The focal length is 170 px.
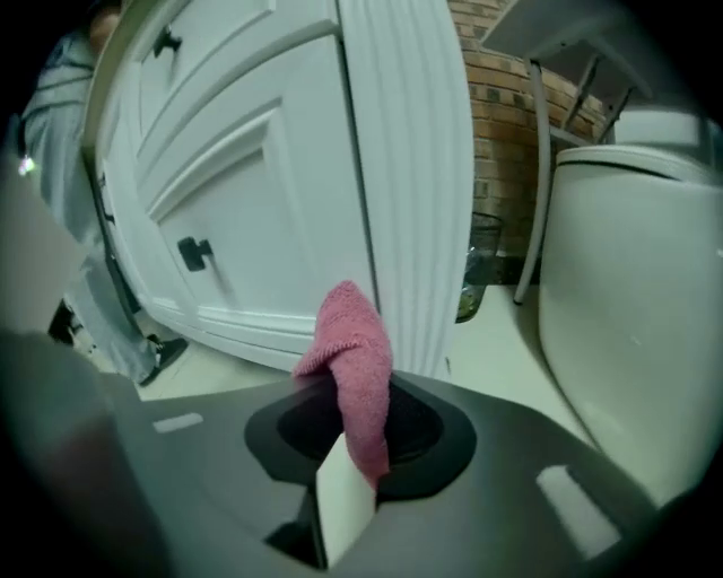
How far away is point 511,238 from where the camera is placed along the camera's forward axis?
0.464 meters

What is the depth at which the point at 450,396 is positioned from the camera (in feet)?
0.215

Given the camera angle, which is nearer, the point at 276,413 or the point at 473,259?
the point at 276,413

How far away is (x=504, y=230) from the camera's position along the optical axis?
457 millimetres

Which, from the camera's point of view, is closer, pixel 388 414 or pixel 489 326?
pixel 388 414

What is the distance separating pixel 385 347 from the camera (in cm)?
8.9

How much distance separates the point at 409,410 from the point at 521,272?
72.4 cm

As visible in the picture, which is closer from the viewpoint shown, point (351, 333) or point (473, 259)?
point (351, 333)

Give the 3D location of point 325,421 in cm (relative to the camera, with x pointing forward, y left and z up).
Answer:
(7.7, 2.1, -7.3)

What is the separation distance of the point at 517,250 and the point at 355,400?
701 millimetres

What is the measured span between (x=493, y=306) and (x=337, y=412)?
602 mm

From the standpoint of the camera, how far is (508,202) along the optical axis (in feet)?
1.343

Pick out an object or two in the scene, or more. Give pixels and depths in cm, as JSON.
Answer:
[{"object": "cloth", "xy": [356, 361], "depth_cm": 8.4}]

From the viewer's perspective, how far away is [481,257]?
20.22 inches

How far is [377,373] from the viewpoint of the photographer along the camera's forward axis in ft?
0.272

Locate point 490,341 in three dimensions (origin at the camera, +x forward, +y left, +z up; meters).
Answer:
(0.405, -0.357, -0.154)

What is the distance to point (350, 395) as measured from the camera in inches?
3.21

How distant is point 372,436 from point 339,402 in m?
0.031
